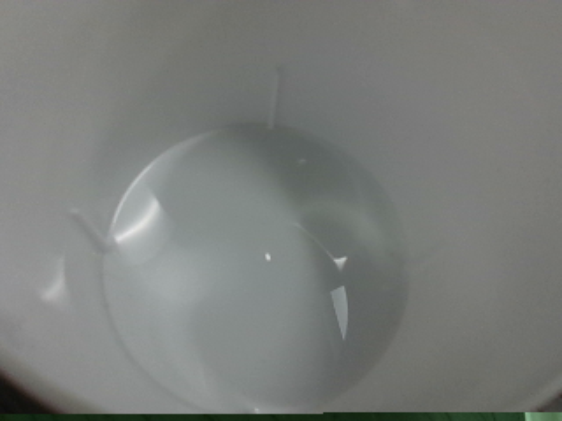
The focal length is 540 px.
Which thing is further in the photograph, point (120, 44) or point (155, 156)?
point (155, 156)

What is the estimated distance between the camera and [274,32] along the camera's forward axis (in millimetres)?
97

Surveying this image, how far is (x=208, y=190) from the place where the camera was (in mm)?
119

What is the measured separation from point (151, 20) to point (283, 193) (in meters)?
0.048

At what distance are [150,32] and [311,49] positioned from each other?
0.029 m

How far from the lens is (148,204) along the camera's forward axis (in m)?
0.114

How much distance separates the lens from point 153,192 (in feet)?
0.379

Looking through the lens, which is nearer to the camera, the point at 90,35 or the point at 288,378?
the point at 90,35

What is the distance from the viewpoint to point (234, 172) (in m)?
0.120

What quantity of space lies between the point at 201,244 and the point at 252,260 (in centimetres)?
1.1

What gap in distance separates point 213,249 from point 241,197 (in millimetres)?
13

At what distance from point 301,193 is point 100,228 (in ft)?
0.141

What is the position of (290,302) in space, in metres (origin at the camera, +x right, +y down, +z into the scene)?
(0.000, 0.019, 0.113)

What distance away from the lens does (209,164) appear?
119 mm

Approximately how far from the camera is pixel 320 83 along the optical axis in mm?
108

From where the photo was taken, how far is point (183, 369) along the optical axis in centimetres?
10.5

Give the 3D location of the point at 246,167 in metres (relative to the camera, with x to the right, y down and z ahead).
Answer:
(-0.010, -0.010, 0.120)

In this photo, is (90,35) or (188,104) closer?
(90,35)

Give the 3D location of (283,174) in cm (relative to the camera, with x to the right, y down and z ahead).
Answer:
(-0.1, -0.8, 12.0)

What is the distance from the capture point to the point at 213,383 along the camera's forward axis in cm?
10.5
